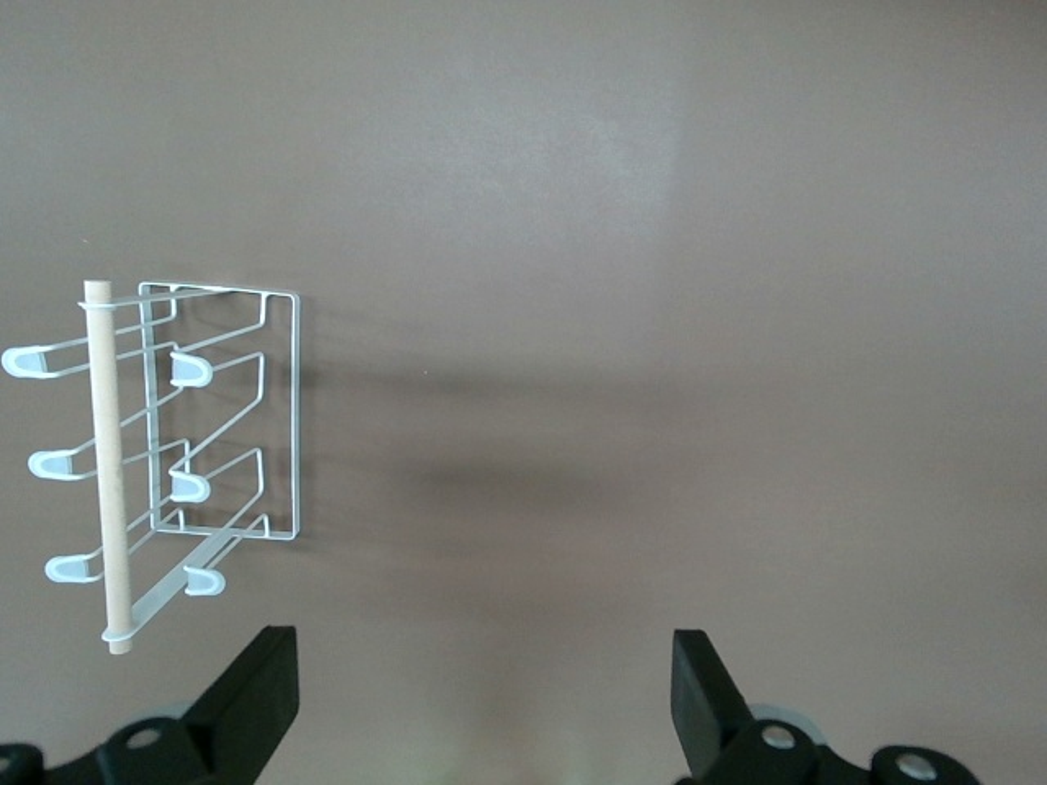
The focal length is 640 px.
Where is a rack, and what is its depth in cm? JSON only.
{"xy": [193, 457], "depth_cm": 57.6}
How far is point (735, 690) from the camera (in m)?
0.118
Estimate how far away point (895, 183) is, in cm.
52.6
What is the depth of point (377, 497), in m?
0.588
